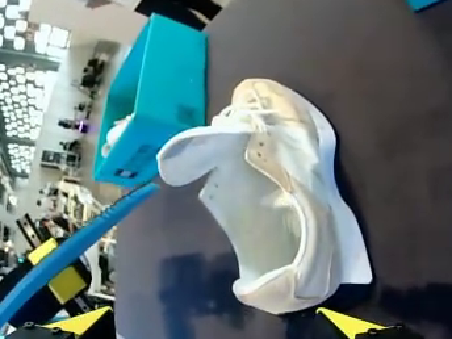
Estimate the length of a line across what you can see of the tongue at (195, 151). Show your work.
Actual size ≈ 8.0 cm
Edge pixels: (159, 171), (244, 126)
Size in pixels = sqrt((244 - 159)^2 + (171 - 126)^2) = 96 px
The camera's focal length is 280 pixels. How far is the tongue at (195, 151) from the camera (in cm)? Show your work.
Depth = focal length * actual size / size in pixels = 280 * 8.0 / 96 = 23.3 cm
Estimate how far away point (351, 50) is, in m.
0.254
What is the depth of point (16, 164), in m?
6.234
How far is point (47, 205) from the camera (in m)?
6.281
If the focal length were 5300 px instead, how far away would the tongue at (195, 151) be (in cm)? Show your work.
Depth = focal length * actual size / size in pixels = 5300 * 8.0 / 96 = 441.7 cm
